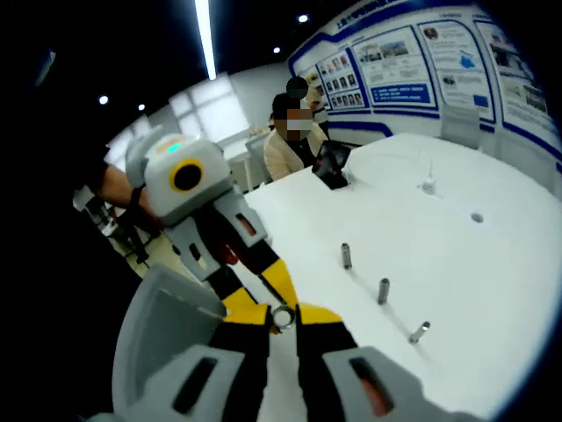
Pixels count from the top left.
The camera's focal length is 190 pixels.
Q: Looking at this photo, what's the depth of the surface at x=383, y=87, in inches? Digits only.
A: 69.1
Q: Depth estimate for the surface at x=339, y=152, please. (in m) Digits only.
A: 0.559
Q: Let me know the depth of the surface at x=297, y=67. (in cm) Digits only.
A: 326.3
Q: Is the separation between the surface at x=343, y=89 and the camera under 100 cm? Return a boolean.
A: false
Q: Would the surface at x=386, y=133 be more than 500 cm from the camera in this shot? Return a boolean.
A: false
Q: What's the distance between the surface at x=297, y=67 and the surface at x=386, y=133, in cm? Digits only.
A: 277.2
